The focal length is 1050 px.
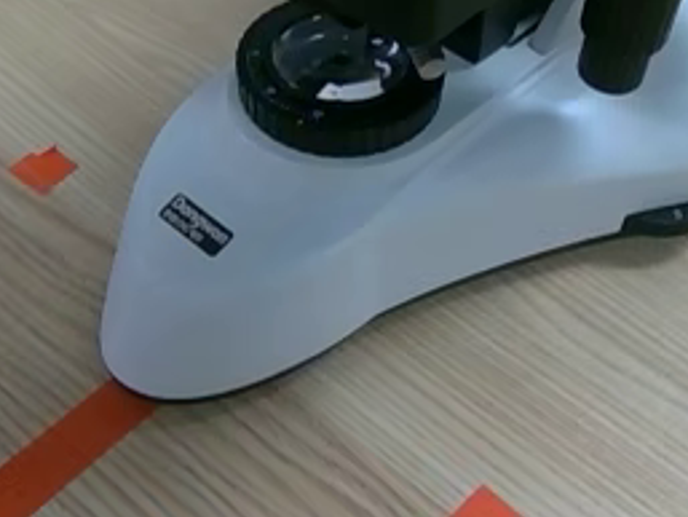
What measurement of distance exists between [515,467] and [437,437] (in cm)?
2.7

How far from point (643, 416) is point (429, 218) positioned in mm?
102

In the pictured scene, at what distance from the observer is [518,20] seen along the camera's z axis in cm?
33.0

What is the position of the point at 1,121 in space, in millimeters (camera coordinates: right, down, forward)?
(-134, -53, 426)

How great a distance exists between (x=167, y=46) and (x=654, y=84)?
20.6 centimetres

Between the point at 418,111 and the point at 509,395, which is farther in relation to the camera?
the point at 509,395

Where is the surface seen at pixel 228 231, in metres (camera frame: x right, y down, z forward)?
(-0.034, -0.008, 0.318)

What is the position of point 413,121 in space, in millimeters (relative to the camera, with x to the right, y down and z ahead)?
(22, -41, 320)

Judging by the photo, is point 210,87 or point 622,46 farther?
point 210,87

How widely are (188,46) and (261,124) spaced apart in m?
0.15

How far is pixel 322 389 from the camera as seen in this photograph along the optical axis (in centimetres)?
35.3

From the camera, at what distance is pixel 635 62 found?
0.31m

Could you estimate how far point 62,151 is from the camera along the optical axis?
417mm

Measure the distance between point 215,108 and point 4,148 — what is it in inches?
4.86

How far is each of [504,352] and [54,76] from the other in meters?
0.22

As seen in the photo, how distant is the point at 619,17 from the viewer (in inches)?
11.70

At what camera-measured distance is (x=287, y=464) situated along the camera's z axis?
335 millimetres

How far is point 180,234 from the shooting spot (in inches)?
12.67

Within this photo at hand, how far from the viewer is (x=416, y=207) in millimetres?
325

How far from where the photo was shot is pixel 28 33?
459 mm
